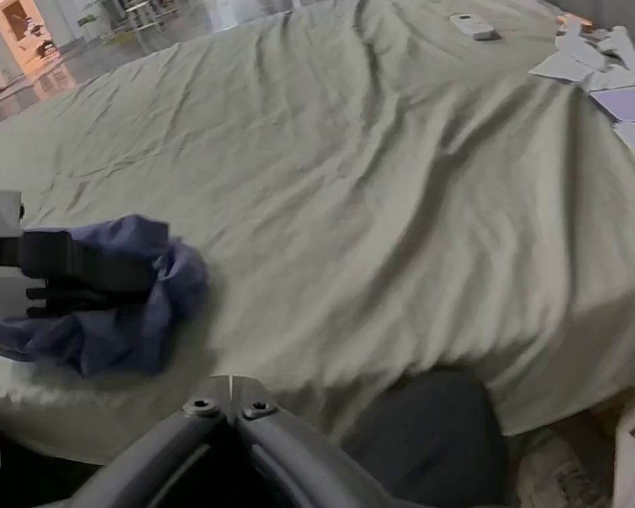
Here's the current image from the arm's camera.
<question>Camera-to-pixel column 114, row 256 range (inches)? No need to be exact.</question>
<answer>10 inches or so.</answer>
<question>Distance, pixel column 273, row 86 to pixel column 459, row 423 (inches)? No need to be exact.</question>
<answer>Roughly 22 inches.</answer>
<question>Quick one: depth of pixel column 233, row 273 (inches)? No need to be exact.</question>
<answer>Approximately 13 inches.</answer>
